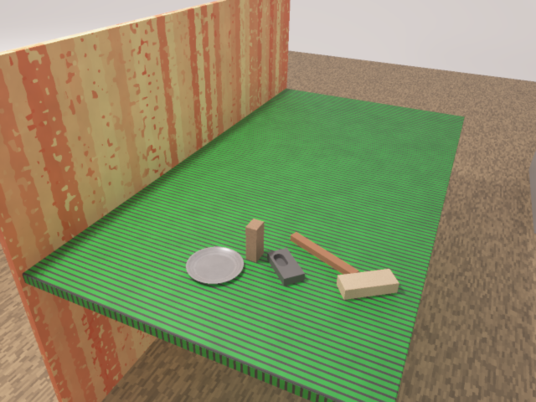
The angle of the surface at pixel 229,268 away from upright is 89 degrees.
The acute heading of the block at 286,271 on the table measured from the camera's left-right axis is 68 degrees.
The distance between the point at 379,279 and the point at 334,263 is 11 centimetres.
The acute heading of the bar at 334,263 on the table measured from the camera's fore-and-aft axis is 43 degrees.
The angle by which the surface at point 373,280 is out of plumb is 90 degrees.
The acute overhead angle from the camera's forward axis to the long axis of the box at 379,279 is 78 degrees.
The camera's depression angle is 31 degrees.
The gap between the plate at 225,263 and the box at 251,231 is 1 centimetre.
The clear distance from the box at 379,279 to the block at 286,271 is 7 centimetres.
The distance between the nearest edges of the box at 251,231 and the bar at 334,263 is 9 centimetres.
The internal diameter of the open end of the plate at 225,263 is 13 centimetres.
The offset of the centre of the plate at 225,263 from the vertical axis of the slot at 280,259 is 15 centimetres.
